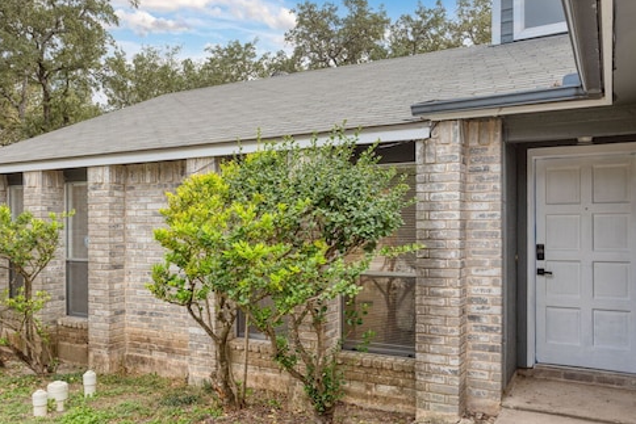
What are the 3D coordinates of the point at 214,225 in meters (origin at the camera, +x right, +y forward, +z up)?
(-0.90, 4.63, -0.12)

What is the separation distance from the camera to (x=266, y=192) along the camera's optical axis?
476 centimetres

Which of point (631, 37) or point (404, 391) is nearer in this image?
point (631, 37)

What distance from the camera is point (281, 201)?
4.68m

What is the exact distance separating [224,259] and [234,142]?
189 centimetres

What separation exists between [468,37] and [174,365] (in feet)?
66.5

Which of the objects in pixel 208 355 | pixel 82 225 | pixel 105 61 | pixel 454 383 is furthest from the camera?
pixel 105 61

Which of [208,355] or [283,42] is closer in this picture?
[208,355]

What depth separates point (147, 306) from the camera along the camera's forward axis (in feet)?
22.5

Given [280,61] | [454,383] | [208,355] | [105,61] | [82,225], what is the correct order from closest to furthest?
[454,383] < [208,355] < [82,225] < [105,61] < [280,61]

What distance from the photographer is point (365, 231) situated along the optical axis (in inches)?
177

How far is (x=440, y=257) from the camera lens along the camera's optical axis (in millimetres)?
4876

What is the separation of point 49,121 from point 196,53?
8969mm

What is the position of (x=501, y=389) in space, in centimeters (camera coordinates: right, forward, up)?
(165, 489, -160)

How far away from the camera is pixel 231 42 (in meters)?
23.7

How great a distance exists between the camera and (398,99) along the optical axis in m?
6.08

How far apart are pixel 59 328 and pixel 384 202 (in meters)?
5.46

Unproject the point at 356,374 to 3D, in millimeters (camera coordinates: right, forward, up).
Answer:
(391, 5448, -1663)

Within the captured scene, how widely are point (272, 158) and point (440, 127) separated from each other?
5.02ft

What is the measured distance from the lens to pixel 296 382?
5455mm

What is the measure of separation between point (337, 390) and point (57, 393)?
2867 mm

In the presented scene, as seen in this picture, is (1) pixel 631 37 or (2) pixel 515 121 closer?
(1) pixel 631 37

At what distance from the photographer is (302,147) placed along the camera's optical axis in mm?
5451
